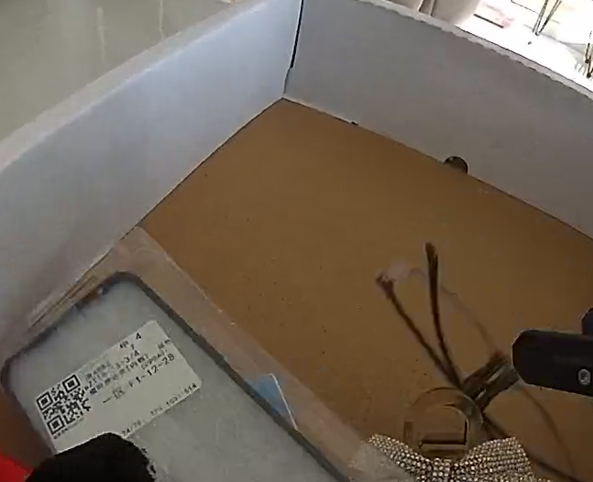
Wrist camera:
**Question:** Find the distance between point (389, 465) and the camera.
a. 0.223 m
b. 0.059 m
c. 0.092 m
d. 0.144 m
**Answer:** a. 0.223 m

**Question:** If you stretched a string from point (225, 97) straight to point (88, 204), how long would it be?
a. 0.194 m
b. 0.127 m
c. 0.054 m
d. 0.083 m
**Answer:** b. 0.127 m

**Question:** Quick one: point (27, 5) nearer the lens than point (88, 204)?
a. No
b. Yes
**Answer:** a. No

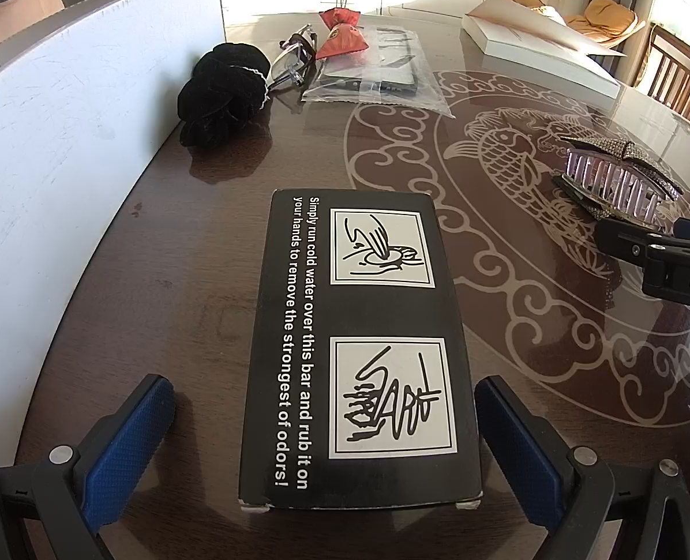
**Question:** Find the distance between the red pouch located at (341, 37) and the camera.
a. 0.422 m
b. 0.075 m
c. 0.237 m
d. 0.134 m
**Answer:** c. 0.237 m

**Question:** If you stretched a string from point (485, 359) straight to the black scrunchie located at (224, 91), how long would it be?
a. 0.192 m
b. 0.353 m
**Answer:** a. 0.192 m

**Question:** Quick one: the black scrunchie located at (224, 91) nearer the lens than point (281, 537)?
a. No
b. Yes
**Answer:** a. No

